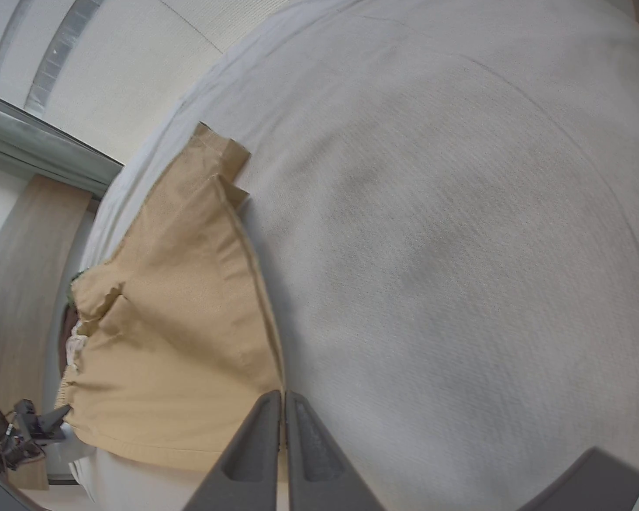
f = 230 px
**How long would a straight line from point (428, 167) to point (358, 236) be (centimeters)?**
5.6

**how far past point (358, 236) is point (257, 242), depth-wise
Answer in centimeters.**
3.7

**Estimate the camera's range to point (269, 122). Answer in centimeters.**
22.6

